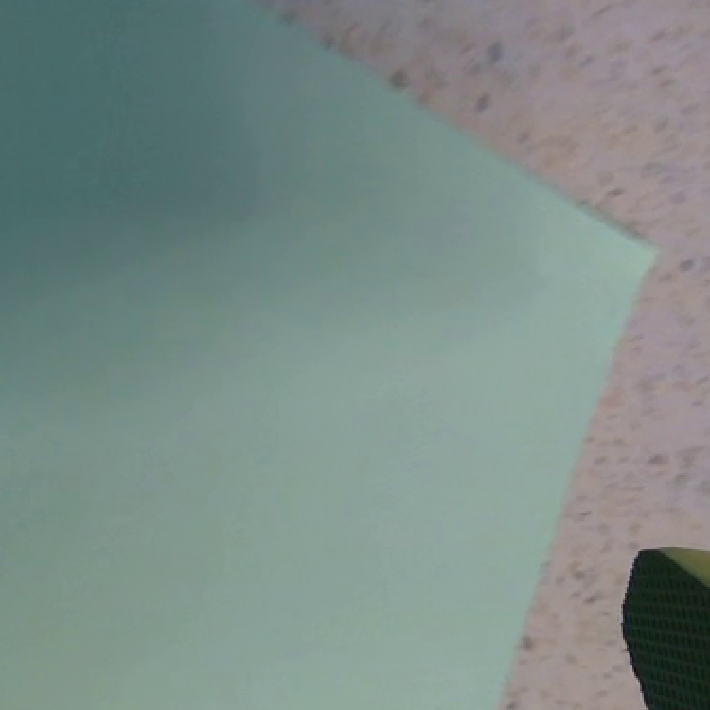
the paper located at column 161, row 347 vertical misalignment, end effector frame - 4 millimetres up
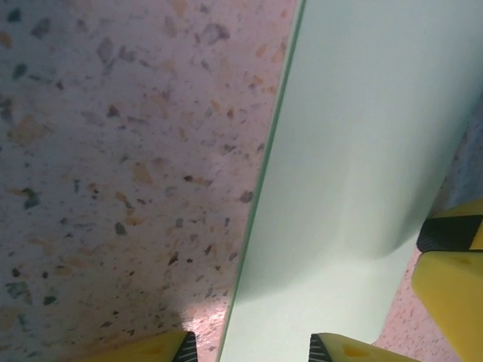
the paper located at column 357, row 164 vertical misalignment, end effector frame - 38 millimetres up
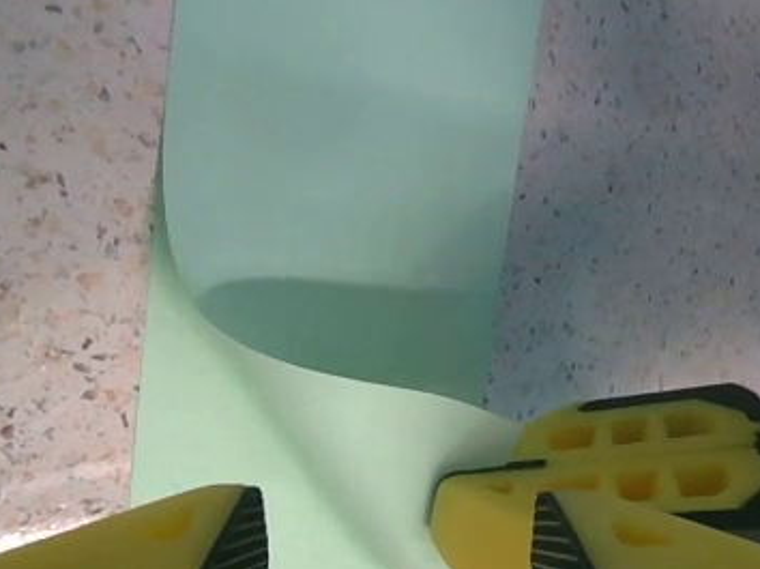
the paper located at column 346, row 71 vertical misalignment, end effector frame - 17 millimetres up
